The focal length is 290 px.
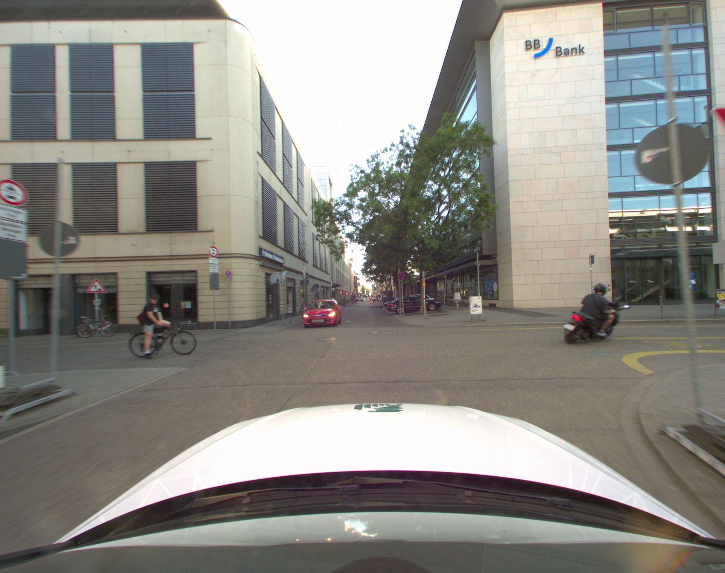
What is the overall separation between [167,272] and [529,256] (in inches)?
922

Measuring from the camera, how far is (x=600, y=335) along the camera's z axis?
7.87m

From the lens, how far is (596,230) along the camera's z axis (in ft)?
65.3

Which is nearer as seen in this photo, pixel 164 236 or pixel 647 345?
pixel 647 345

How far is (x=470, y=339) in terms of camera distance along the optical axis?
888cm

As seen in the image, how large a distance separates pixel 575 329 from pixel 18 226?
1388 cm

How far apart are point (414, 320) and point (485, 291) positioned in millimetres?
11110

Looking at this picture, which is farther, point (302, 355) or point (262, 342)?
point (262, 342)

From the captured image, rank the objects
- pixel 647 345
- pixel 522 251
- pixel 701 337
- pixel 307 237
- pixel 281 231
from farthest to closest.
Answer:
pixel 307 237 → pixel 281 231 → pixel 522 251 → pixel 701 337 → pixel 647 345

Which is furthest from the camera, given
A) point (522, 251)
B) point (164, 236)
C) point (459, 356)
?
point (522, 251)

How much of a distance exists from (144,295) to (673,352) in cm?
2261

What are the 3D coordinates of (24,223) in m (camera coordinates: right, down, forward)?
(-8.15, -1.50, 7.48)

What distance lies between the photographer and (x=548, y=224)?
2027cm

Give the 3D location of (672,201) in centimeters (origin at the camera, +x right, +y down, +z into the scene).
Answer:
(309, -84, 280)

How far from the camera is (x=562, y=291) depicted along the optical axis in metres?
20.0

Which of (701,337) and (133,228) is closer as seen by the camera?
(701,337)

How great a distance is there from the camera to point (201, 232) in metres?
17.4

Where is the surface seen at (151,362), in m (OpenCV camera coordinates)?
(-5.46, 1.94, 7.80)

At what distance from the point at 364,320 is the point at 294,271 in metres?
10.0

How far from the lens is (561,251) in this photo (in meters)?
20.1

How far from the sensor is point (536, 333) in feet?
32.3

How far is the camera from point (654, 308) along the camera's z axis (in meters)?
16.5

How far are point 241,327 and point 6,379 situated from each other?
451 inches
